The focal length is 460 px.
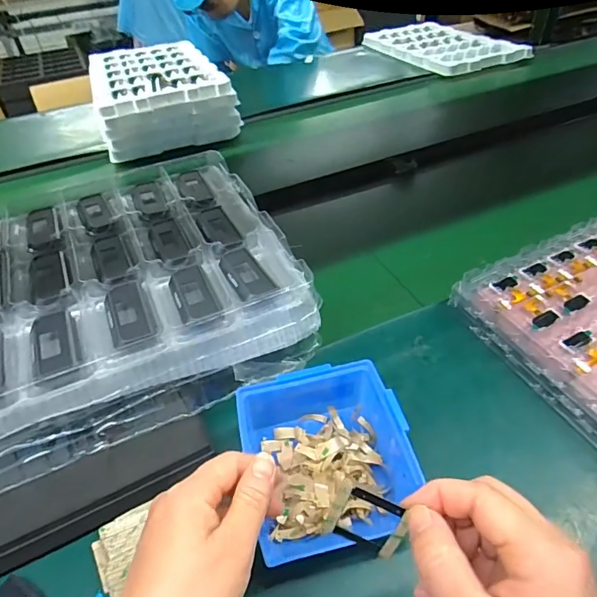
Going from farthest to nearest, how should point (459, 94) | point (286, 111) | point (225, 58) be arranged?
point (225, 58) → point (459, 94) → point (286, 111)

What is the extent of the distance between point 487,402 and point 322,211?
0.403 meters

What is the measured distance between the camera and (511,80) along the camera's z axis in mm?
1115

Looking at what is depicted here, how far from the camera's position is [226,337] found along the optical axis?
1.304ft

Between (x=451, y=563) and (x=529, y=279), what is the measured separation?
38.7 centimetres

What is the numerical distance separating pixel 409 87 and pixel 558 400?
2.864ft

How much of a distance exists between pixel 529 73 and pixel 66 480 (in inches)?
50.00

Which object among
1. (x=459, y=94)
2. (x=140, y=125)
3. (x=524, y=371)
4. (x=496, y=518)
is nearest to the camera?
(x=496, y=518)

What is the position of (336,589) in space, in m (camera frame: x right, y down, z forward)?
(0.028, 0.213, 0.334)

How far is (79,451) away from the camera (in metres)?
0.388

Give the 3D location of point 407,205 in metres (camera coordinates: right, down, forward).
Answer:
(0.187, -0.159, 0.779)

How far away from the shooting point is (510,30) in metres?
1.195

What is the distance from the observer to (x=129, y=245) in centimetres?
48.1

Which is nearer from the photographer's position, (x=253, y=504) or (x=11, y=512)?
(x=253, y=504)

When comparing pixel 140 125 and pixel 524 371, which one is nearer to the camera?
pixel 524 371

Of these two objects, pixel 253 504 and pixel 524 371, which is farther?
pixel 524 371

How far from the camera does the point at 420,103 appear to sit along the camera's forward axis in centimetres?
109.7

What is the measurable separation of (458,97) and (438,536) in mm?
1133

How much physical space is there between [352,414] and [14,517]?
0.937 feet

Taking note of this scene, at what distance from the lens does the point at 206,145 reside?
0.888 meters

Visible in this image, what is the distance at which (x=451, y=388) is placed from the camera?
443 millimetres

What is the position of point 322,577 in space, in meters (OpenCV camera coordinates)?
(0.018, 0.207, 0.338)

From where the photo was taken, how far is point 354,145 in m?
0.957
